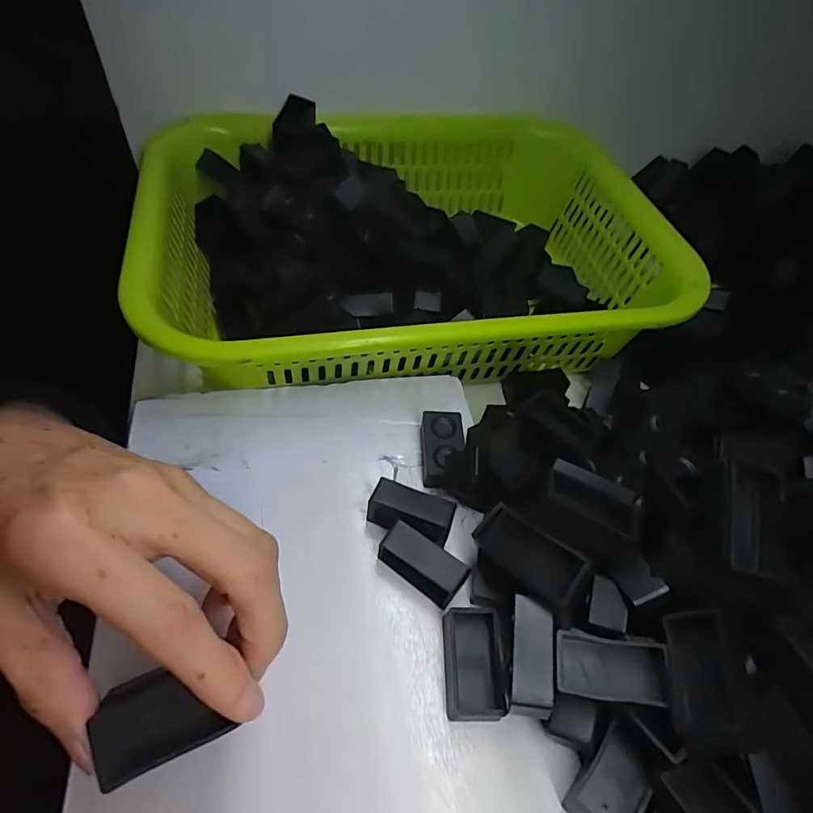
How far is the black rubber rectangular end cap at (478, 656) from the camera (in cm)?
21.7
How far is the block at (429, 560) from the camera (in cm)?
23.7
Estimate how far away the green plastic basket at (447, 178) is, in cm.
37.2
